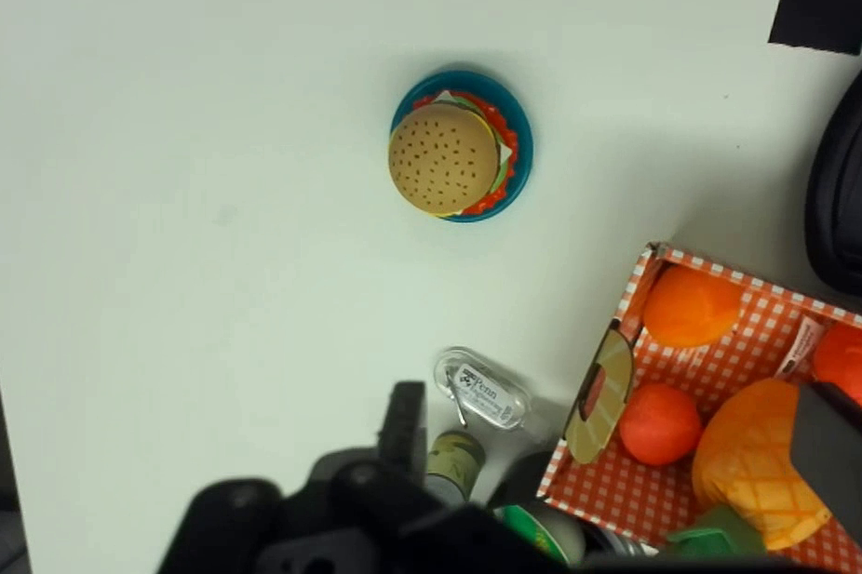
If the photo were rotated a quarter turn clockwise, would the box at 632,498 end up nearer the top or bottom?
Bottom

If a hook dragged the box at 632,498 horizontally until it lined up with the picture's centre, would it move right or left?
Left

